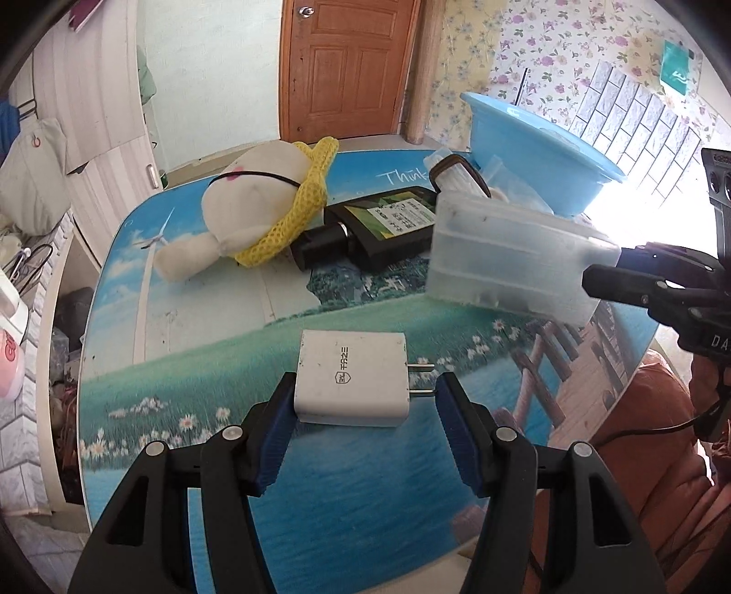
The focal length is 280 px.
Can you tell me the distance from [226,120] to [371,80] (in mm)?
916

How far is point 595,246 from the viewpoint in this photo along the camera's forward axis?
115 mm

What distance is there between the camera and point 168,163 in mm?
1066

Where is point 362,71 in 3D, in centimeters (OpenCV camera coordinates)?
(-2.9, -142.3, 126.4)

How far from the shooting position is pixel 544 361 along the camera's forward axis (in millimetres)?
148

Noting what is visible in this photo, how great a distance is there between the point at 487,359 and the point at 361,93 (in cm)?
184.9

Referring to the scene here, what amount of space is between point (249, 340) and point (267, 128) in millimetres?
1614

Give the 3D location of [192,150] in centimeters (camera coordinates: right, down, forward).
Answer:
(-93.0, -82.8, 110.6)

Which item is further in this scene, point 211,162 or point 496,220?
point 211,162

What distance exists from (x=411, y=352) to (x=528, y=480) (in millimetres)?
97

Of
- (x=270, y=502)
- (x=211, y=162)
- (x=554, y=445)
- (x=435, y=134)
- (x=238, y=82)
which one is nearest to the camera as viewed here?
(x=270, y=502)

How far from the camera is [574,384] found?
139 mm

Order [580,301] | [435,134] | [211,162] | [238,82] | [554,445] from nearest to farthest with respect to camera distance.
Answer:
[554,445], [580,301], [238,82], [211,162], [435,134]

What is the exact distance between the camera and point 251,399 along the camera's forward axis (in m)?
0.120

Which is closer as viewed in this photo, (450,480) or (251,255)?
(450,480)

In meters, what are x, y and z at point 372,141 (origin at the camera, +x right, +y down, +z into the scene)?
(0.032, -1.093, 1.638)

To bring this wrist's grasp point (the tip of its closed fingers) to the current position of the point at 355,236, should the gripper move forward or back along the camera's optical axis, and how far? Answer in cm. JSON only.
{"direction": "forward", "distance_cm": 3.2}

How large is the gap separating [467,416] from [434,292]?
0.089 metres

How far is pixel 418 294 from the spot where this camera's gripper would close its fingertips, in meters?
0.066

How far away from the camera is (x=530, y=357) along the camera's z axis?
0.149 m

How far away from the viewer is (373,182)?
253 mm

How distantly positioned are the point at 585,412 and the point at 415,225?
6.56 inches

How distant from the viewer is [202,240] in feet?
0.453

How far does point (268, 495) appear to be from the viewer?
9.4 centimetres

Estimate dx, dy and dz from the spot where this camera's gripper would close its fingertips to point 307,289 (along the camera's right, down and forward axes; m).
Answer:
(-0.035, -0.045, 0.033)

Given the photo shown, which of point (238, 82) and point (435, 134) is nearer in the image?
point (238, 82)

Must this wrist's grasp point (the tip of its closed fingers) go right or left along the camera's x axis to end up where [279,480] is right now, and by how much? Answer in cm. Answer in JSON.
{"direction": "left", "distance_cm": 3.7}
